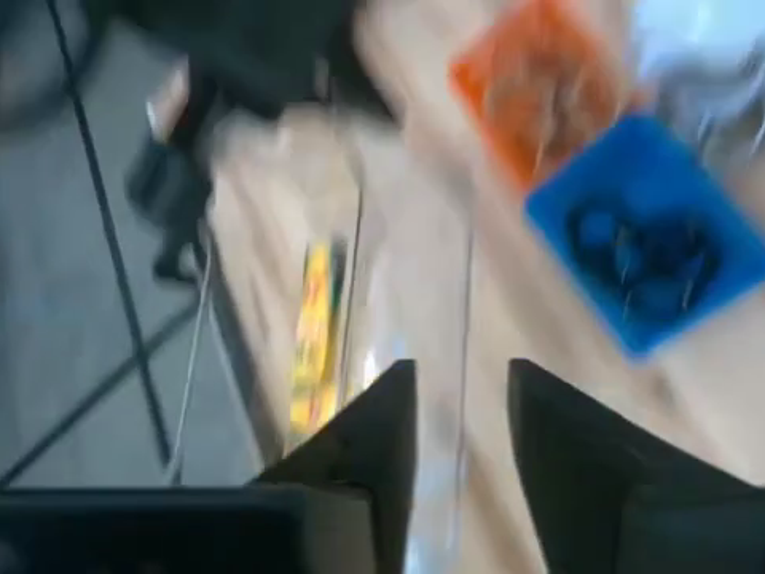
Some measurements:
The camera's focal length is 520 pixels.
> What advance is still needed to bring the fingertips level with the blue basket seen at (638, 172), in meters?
Estimated 0.344 m.
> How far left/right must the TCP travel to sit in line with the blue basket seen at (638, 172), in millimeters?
That's 171 mm right.
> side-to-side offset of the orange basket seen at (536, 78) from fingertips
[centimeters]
Looks like 9.4 cm right.
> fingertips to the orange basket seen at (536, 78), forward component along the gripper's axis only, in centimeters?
Approx. 41.6 cm.
